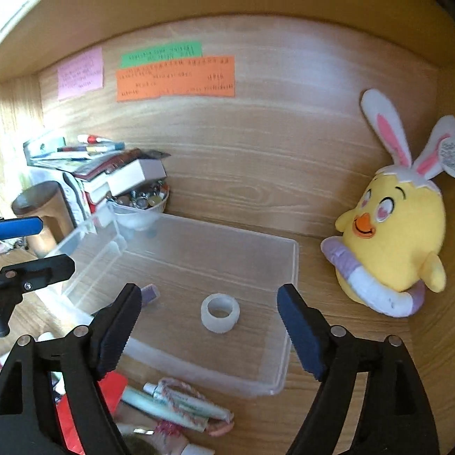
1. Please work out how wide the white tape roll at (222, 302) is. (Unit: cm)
3.8 cm
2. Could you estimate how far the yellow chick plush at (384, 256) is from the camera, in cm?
16.7 cm
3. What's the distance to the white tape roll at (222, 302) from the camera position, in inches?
8.7 in
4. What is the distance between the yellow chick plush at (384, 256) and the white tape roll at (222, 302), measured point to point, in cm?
18.0 cm
